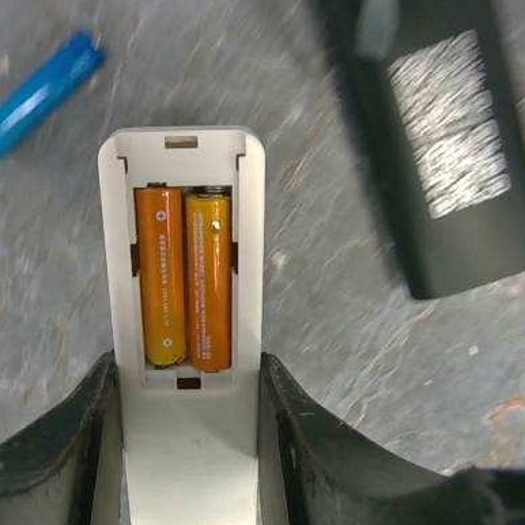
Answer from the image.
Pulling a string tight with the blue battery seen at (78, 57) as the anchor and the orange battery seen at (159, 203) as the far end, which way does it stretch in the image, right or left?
Right
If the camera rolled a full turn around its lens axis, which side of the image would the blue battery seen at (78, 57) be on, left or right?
Left
